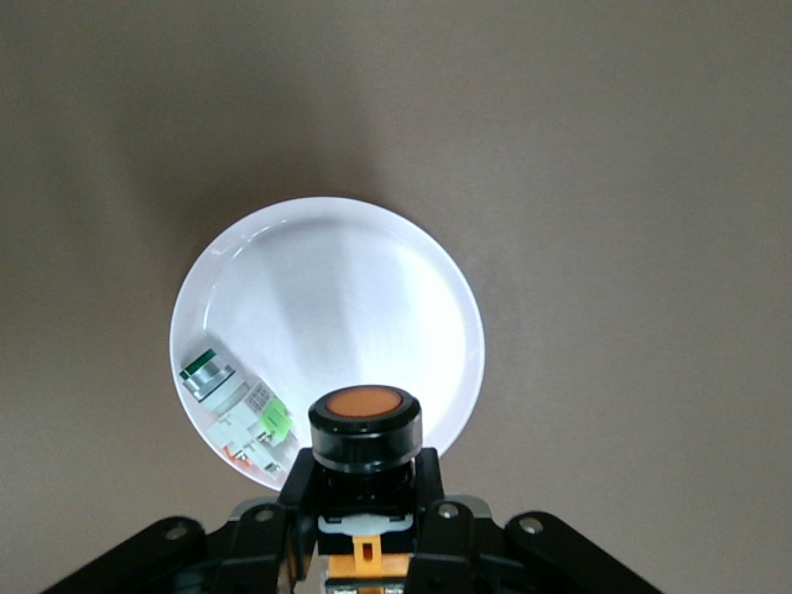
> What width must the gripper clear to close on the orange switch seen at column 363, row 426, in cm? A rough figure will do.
I'd say 3 cm.
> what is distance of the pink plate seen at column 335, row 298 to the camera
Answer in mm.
Estimated at 291 mm.
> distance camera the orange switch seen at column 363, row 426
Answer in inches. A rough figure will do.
Close to 5 in.
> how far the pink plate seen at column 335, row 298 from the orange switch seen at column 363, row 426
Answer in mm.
Estimated: 163 mm.
